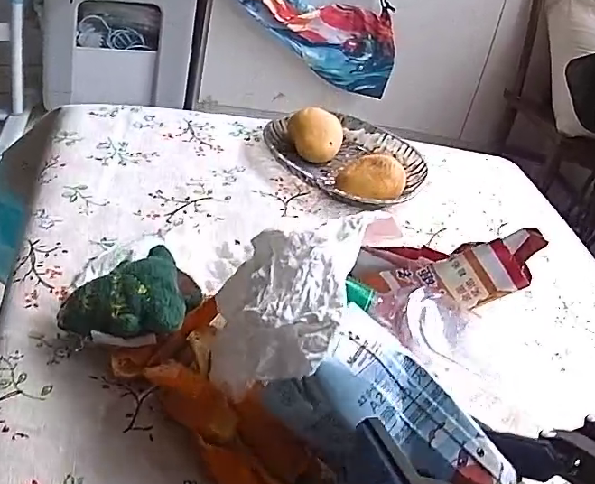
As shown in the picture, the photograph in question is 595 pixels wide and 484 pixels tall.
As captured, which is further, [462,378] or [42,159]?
[42,159]

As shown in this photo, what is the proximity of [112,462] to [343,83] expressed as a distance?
1256 mm

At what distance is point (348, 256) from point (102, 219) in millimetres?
188

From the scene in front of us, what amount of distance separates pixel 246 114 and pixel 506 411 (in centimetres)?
121.8

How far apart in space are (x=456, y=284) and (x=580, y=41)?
130.5cm

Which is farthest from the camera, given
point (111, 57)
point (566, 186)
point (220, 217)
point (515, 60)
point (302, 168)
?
point (515, 60)

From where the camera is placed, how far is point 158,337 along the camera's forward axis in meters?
0.258

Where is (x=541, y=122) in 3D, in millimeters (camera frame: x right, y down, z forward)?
(681, -326, 1405)

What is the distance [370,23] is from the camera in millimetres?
1296

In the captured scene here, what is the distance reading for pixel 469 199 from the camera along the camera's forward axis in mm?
519

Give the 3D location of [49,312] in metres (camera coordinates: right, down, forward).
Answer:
(-0.131, 0.037, 0.275)

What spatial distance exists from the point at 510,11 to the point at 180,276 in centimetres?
148.8

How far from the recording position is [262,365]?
21.5 centimetres

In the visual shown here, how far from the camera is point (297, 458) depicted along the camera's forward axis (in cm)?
23.2

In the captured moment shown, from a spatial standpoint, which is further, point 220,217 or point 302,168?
point 302,168

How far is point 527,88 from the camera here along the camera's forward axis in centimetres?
151.5

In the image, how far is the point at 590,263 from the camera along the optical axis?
1.609 feet

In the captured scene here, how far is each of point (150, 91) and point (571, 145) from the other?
109.2cm

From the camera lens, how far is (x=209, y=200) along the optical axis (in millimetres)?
405

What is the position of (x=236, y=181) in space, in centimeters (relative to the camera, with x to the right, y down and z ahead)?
(-4.7, -4.7, 43.4)

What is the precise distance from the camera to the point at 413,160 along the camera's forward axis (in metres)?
0.521

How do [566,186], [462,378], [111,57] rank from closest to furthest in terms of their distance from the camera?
[462,378], [111,57], [566,186]
